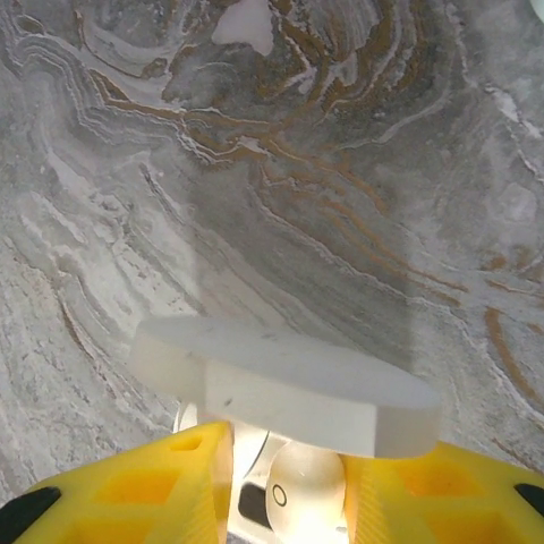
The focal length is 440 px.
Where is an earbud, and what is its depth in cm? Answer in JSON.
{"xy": [305, 486], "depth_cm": 8.2}
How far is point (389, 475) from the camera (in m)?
0.067
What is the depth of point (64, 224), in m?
0.154
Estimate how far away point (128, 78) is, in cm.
14.7
